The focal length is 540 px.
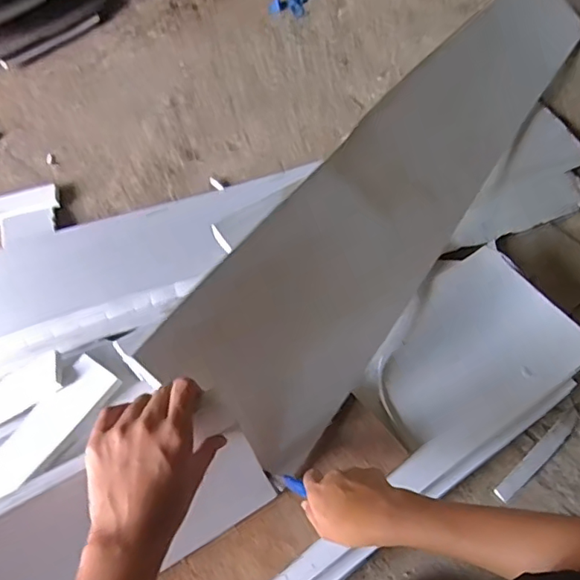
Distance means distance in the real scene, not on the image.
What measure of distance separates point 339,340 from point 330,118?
1.661 feet

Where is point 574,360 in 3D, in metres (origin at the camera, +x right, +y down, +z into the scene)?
(0.360, 0.088, 0.629)

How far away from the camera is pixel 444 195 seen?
0.77m

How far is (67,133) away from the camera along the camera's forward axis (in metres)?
1.02

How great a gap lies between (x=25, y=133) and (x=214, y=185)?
341mm

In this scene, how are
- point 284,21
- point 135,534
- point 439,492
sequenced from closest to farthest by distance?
point 135,534
point 439,492
point 284,21

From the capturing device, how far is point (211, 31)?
116.2 cm

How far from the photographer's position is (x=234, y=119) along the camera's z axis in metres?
1.02

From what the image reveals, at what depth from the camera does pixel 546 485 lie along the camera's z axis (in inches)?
24.51

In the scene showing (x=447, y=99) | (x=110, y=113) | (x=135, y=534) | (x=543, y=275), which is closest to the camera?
(x=135, y=534)

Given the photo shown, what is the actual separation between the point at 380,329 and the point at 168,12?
0.85 meters

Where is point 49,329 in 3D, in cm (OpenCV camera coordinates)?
(-28.4, 5.4, 70.4)

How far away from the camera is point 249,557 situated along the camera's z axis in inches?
21.41

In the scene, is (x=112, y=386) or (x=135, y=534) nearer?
(x=135, y=534)

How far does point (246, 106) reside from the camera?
40.74 inches

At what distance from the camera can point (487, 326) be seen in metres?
0.67

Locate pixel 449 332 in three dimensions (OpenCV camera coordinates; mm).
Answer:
(208, 55, 673)

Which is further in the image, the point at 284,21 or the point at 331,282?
the point at 284,21

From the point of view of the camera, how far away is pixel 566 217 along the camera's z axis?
2.775ft

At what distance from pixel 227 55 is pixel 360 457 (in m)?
0.85

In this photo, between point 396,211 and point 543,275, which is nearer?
point 396,211

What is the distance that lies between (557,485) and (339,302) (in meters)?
0.36

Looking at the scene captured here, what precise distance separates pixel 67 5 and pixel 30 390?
79.4 centimetres
